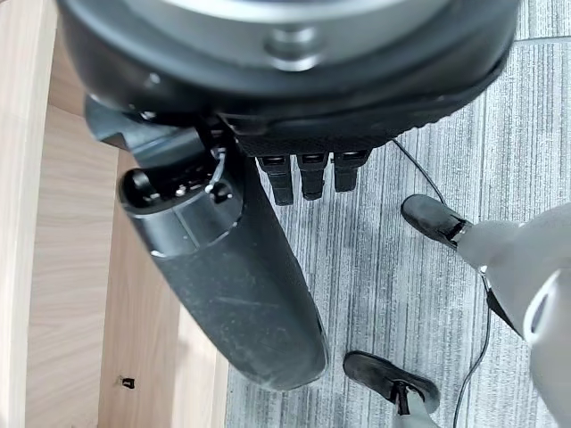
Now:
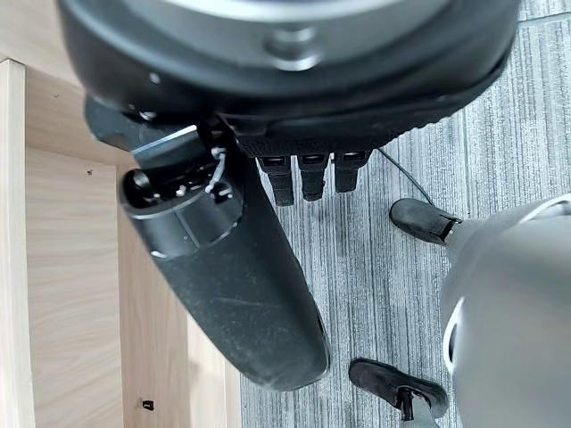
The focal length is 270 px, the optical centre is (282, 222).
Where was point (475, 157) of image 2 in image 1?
[490, 162]
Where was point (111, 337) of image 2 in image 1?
[96, 309]
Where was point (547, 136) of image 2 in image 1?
[561, 149]
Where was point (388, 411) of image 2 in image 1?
[378, 404]
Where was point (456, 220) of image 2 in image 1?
[465, 222]
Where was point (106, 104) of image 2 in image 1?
on the gripper
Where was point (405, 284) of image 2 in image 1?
[409, 281]
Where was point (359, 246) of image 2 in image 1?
[367, 239]
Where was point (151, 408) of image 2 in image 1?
[131, 386]
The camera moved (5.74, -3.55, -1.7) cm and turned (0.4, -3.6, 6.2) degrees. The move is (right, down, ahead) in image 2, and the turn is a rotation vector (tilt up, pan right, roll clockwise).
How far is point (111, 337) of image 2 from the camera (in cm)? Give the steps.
Match in image 1: (96, 309)
Lens distortion: small
With the camera's turn undone = (96, 309) rotated by (-0.4, 3.6, -6.2) degrees = (130, 326)
Parallax in x = 130 - 111 = 19 px
Pixels from centre = 130 - 282 = -152 px
Depth = (focal length * move right - pixels from centre * move ahead) / parallax = (270 * 5.74 - (-152) * (-1.7)) / 19 = (1549.8 - 258.4) / 19 = 1291.4 / 19 = 68.0 cm
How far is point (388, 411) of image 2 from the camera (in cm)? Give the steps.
Match in image 1: (378, 404)
Lens distortion: small
With the camera's turn undone = (378, 404) rotated by (-0.4, 3.6, -6.2) degrees = (418, 399)
Parallax in x = 418 - 388 = 30 px
Pixels from centre = 418 - 282 = 136 px
Depth = (focal length * move right - pixels from centre * move ahead) / parallax = (270 * 5.74 - 136 * (-1.7)) / 30 = (1549.8 - (-231.2)) / 30 = 1781 / 30 = 59.4 cm
